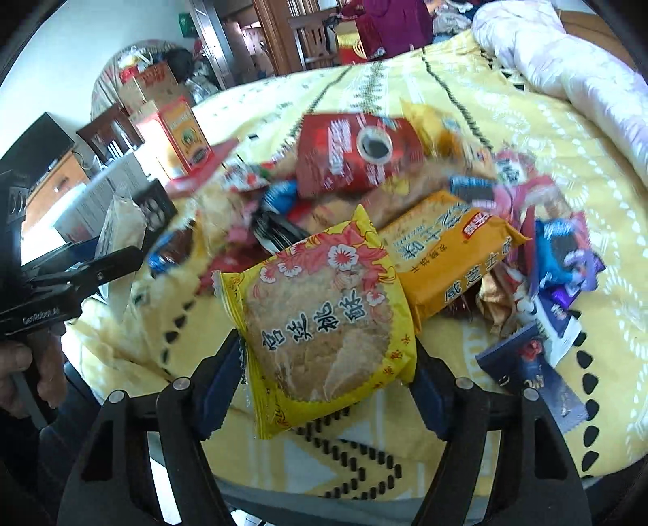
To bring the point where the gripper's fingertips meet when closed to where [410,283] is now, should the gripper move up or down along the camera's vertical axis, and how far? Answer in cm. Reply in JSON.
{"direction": "up", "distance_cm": 3.0}

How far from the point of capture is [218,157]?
39.1 cm

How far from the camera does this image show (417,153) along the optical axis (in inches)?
6.90

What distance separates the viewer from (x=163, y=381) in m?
0.153

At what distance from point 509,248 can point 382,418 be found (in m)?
0.116

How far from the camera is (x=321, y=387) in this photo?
0.085 meters

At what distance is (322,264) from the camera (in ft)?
0.337

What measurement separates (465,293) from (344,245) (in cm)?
8.9

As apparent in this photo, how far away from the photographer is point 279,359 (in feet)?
0.300

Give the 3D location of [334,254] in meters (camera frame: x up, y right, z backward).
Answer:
(0.007, 0.005, -0.104)

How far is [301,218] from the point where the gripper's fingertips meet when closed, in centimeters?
9.7

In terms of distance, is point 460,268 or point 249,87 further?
point 249,87

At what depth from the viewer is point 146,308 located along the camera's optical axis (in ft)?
0.684

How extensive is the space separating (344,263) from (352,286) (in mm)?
11

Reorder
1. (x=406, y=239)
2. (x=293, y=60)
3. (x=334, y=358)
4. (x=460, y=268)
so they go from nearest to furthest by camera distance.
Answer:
(x=334, y=358) → (x=460, y=268) → (x=406, y=239) → (x=293, y=60)

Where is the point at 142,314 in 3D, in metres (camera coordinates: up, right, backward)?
(-0.046, -0.185, -0.204)

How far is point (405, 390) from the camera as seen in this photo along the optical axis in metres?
0.119

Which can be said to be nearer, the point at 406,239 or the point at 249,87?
the point at 406,239

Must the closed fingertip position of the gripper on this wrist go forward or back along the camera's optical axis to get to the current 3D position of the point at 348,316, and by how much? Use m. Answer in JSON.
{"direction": "back", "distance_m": 0.039}

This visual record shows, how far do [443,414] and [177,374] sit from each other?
17.4 centimetres

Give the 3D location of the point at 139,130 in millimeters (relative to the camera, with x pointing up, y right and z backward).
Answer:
(239, -313, -286)

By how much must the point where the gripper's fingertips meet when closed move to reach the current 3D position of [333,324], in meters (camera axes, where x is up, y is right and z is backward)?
(0.016, 0.003, 0.039)

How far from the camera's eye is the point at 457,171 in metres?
0.165

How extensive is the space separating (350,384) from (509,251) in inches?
4.31

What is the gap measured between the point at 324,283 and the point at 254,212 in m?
0.113

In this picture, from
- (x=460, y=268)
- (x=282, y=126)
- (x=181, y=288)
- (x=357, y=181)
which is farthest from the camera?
(x=282, y=126)
